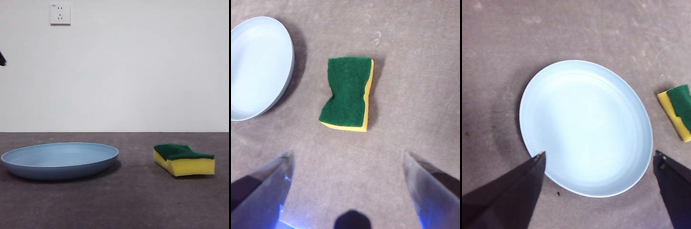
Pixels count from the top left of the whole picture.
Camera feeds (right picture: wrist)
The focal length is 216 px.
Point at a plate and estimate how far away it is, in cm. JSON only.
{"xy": [585, 128], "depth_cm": 32.0}
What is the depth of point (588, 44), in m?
0.405
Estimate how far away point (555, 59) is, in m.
0.353
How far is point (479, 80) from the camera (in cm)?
27.9
